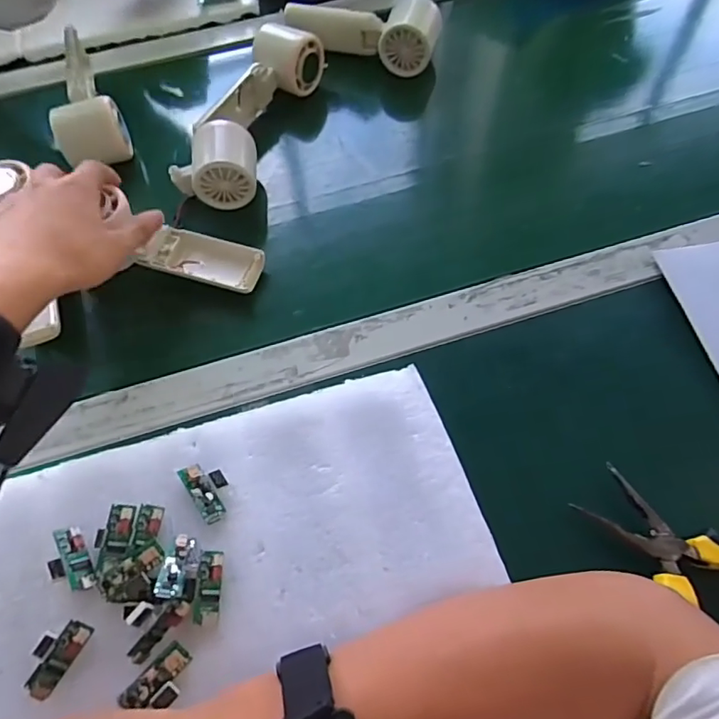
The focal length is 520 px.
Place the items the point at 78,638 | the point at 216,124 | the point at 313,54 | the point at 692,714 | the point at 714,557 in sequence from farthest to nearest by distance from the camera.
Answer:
the point at 313,54, the point at 216,124, the point at 714,557, the point at 78,638, the point at 692,714

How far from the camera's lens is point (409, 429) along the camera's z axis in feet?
1.134

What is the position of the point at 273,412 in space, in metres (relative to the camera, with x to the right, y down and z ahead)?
(-0.058, 0.036, 0.352)

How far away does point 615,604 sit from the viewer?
25.5 centimetres

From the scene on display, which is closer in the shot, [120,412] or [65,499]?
[65,499]

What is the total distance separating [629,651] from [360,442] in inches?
6.99

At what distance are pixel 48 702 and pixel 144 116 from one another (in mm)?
778

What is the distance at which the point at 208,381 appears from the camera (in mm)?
393

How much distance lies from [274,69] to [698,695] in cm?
57.9

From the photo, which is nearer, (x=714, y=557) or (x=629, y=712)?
(x=629, y=712)

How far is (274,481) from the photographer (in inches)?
12.92

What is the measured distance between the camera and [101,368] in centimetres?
46.0

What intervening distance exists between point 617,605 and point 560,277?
26.3 centimetres

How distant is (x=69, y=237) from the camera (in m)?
0.326

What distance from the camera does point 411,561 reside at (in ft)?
1.005

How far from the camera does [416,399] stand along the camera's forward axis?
356 mm

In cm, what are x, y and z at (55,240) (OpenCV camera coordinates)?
(-18.5, -7.3, 31.8)

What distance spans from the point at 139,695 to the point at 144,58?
0.644 m

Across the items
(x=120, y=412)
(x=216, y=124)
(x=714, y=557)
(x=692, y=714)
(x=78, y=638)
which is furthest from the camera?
(x=216, y=124)

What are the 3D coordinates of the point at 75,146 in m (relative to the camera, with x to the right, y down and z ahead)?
(-0.259, -0.194, 0.477)

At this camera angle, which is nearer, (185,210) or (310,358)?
(310,358)

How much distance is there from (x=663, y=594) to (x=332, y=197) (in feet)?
1.298

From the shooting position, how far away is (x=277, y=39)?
52.3cm
